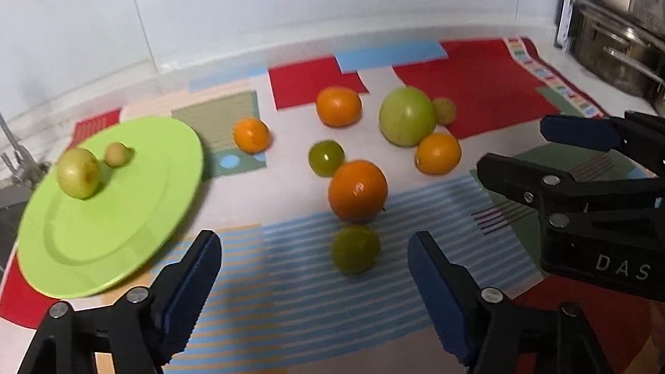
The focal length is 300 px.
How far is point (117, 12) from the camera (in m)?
0.290
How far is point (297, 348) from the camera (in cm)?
13.9
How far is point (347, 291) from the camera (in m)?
0.163
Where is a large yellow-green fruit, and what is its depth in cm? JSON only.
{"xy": [406, 117], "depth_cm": 23.2}
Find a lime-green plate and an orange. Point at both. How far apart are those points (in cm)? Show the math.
Lime-green plate: at (75, 248), depth ≈ 19.0 cm
Orange: at (357, 188), depth ≈ 18.3 cm
Difference across the image ≈ 23.8 cm
Depth difference = 19.0 - 18.3 = 0.7 cm
Total distance = √(difference across the image² + depth difference²) = √(23.8² + 0.7²) = 23.8 cm
